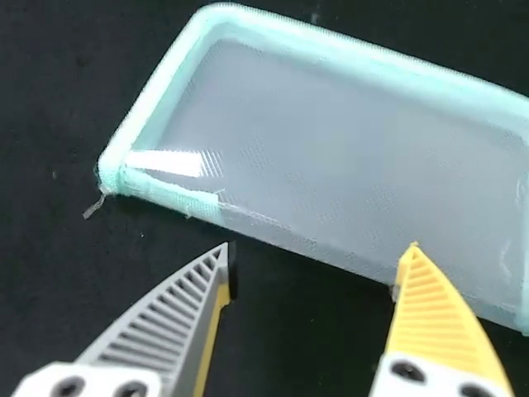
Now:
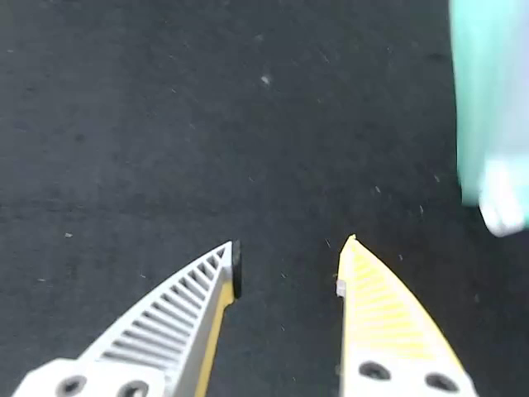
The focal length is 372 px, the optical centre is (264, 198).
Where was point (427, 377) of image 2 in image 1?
on the gripper
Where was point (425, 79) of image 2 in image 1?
[510, 30]
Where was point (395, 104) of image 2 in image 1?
[473, 55]
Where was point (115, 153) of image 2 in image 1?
[123, 76]
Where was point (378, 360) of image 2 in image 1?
on the gripper
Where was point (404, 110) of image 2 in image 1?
[483, 63]
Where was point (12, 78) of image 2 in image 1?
out of view
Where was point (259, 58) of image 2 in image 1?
out of view
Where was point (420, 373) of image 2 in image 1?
on the gripper
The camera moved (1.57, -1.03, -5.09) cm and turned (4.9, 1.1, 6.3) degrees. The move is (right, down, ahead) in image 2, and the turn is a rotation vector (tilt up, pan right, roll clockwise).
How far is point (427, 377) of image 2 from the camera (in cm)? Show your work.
In image 1: it moves with the camera, so can't triangulate
Estimated depth: about 7.6 cm
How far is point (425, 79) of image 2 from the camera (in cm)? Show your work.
In image 1: (510, 30)
Lens distortion: small
With the camera's turn undone = (510, 30) rotated by (-4.9, -1.1, -6.3) degrees = (474, 45)
Disparity in x = 474 - 425 = 49 px
Pixels from centre = 474 - 264 = 210 px
Depth = (focal length * move right - pixels from centre * move ahead) / disparity = (372 * 1.57 - 210 * (-5.09)) / 49 = (584.04 - (-1068.9)) / 49 = 1652.94 / 49 = 33.7 cm
